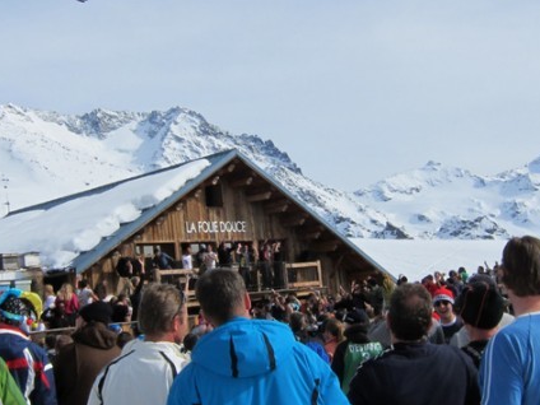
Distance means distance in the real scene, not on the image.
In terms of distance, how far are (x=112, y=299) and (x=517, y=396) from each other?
11.8 m

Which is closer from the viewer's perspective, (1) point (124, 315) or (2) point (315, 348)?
(2) point (315, 348)

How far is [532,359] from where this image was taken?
326 cm

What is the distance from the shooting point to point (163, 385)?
161 inches

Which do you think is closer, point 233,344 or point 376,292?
point 233,344

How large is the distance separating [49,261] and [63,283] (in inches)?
24.0

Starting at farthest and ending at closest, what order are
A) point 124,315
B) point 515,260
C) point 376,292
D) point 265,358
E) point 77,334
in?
point 376,292 → point 124,315 → point 77,334 → point 515,260 → point 265,358

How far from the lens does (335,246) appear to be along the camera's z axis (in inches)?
858

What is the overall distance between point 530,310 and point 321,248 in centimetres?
1841

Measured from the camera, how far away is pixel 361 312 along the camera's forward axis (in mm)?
8605

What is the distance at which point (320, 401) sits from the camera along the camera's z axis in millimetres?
2999

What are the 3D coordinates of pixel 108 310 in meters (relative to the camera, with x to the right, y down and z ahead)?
(-1.24, 0.83, 6.08)

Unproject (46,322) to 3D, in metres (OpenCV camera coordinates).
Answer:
(-4.05, 2.18, 14.34)

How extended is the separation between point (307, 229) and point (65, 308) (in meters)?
8.61

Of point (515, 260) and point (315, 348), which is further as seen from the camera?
point (315, 348)

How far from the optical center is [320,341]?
26.6 ft

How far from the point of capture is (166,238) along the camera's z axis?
18919mm

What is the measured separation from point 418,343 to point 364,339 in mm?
2427

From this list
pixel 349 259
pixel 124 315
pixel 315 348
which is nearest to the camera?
pixel 315 348

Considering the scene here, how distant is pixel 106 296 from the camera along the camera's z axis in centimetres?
1673

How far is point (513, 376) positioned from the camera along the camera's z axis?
3.22 meters

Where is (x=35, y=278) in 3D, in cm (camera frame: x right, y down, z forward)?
(-469, 152, 1578)

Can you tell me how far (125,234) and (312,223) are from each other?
19.9 ft
